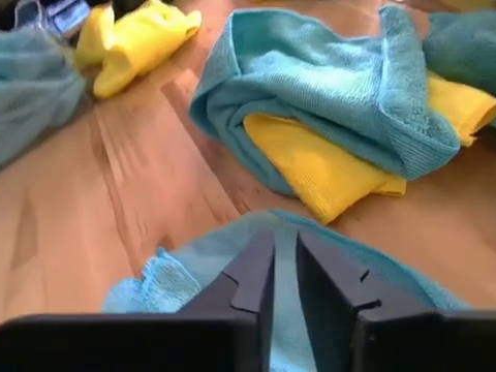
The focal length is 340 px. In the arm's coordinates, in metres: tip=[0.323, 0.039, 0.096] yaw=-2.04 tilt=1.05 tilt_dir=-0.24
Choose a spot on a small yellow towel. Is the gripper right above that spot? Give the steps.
Small yellow towel: pixel (131, 47)
Spot straight below the gripper: (347, 327)
Offset right in the image ≈ -0.201 m
Offset up in the image ≈ 0.332 m
Image right, in the arm's axes = (cos(yaw), sin(yaw)) = (cos(-2.04), sin(-2.04)) = (-0.452, -0.892)
Image up, in the arm's axes = (-sin(yaw), cos(yaw)) = (0.892, -0.452)
Move = offset right × image right + offset up × image up = -0.201 × (-0.452, -0.892) + 0.332 × (0.892, -0.452) = (0.387, 0.029) m
Goal = tip + move = (0.323, 0.039) + (0.387, 0.029) = (0.710, 0.068) m
Length of the move = √(0.387² + 0.029²) = 0.388 m
Lined up (within 0.02 m)? 0.388 ≥ 0.02, so no
